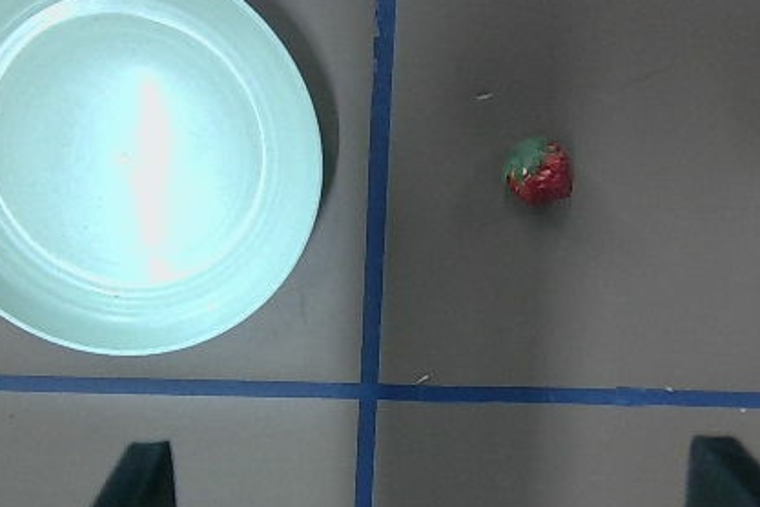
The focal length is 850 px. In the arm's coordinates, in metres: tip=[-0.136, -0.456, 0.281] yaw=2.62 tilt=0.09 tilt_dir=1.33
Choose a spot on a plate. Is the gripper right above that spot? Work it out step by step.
Plate: pixel (112, 141)
Where the gripper would land: (388, 161)
Gap right in the image: about -0.136 m
Gap up in the image: about 0.014 m
Image right, in the arm's axes = (cos(yaw), sin(yaw)) = (cos(2.62), sin(2.62)) = (-0.867, 0.498)
Image up, in the arm's axes = (-sin(yaw), cos(yaw)) = (-0.498, -0.867)
Move = gap right * image right + gap up * image up = -0.136 * (-0.867, 0.498) + 0.014 * (-0.498, -0.867) = (0.111, -0.080) m
Target = tip + move = (-0.136, -0.456) + (0.111, -0.080) = (-0.025, -0.536) m
Length of the move = sqrt(0.111^2 + (-0.080)^2) = 0.137 m
Lined up (within 0.02 m)? 0.137 >= 0.02, so no
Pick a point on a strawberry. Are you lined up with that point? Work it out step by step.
Strawberry: pixel (538, 170)
Where the gripper would land: (388, 161)
Gap right in the image: about 0.071 m
Gap up in the image: about -0.002 m
Image right, in the arm's axes = (cos(yaw), sin(yaw)) = (cos(2.62), sin(2.62)) = (-0.867, 0.498)
Image up, in the arm's axes = (-sin(yaw), cos(yaw)) = (-0.498, -0.867)
Move = gap right * image right + gap up * image up = 0.071 * (-0.867, 0.498) + (-0.002) * (-0.498, -0.867) = (-0.061, 0.037) m
Target = tip + move = (-0.136, -0.456) + (-0.061, 0.037) = (-0.197, -0.419) m
Length of the move = sqrt((-0.061)^2 + 0.037^2) = 0.071 m
Lined up (within 0.02 m)? 0.071 >= 0.02, so no
